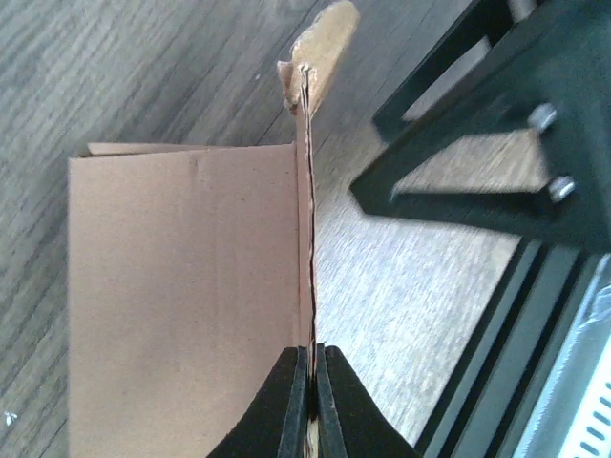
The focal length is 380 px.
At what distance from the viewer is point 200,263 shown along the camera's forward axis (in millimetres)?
153

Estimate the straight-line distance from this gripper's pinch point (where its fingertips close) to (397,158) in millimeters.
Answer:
69

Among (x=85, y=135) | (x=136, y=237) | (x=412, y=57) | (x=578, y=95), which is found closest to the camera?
(x=578, y=95)

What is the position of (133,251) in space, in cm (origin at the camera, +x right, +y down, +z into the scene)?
(-7.1, 0.8, 15.0)

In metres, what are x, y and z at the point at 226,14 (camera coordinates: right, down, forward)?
(-0.047, -0.125, 0.212)

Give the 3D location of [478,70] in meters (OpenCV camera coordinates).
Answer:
(0.043, -0.041, 0.094)

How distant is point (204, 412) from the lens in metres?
0.158

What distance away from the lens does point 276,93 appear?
8.52 inches

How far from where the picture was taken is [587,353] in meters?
0.254

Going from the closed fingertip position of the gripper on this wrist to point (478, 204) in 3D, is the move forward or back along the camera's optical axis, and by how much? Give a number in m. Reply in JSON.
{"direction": "forward", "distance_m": 0.024}

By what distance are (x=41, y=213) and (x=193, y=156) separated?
9.2 centimetres

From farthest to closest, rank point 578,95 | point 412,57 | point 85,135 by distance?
point 412,57
point 85,135
point 578,95

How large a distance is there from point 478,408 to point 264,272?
0.577 feet

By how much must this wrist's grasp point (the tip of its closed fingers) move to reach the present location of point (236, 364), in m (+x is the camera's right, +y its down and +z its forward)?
(-0.031, 0.021, 0.061)

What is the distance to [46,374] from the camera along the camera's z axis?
182 millimetres

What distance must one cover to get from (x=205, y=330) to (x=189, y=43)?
6.17 inches

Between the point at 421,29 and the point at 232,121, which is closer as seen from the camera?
the point at 232,121

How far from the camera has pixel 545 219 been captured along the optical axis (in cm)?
10.8

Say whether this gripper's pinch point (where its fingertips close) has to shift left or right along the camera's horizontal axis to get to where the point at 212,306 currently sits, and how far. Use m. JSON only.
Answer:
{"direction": "left", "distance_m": 0.041}

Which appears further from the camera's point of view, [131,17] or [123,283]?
[131,17]

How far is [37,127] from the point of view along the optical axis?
7.37 inches

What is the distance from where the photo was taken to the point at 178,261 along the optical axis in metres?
0.151

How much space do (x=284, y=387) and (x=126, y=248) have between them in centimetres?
10.9

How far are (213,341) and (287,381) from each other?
0.304 feet

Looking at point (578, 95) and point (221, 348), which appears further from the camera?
point (221, 348)

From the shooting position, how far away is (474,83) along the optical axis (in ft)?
0.311
